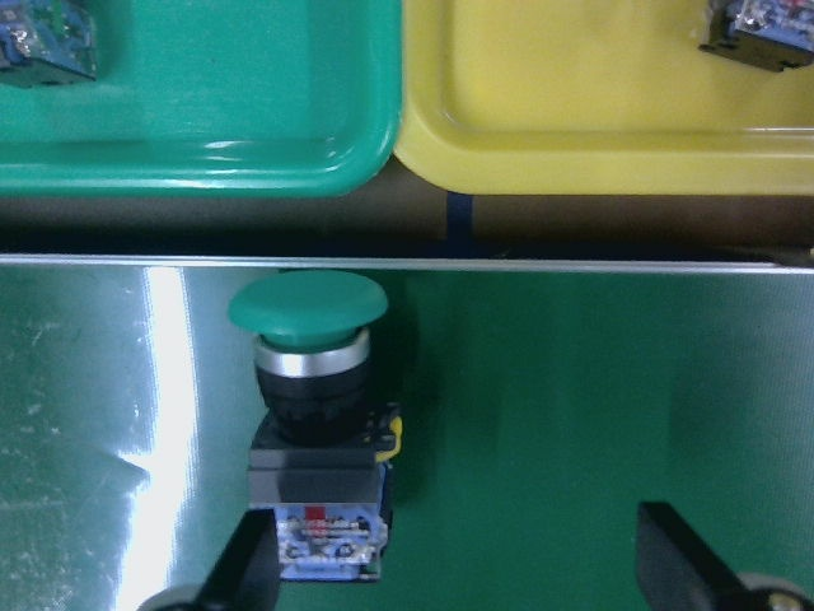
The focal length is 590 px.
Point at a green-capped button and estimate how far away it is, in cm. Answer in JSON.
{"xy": [303, 311], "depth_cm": 13.9}
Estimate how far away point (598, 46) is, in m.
0.217
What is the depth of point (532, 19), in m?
0.216
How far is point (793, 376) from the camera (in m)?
0.168
